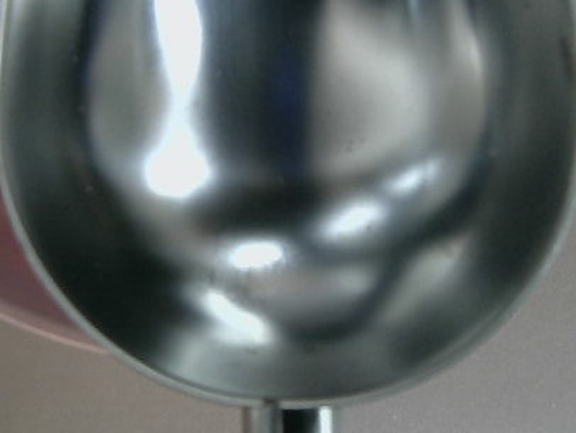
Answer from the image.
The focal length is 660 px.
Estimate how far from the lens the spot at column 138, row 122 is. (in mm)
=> About 121 millimetres.
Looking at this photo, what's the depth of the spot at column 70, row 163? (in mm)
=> That's 117 millimetres.
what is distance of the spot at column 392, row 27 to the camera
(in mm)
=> 125 millimetres.
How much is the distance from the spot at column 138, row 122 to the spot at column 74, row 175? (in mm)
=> Approximately 15 millimetres.
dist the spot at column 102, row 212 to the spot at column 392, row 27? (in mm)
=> Roughly 65 millimetres.
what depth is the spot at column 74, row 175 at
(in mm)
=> 117 millimetres.
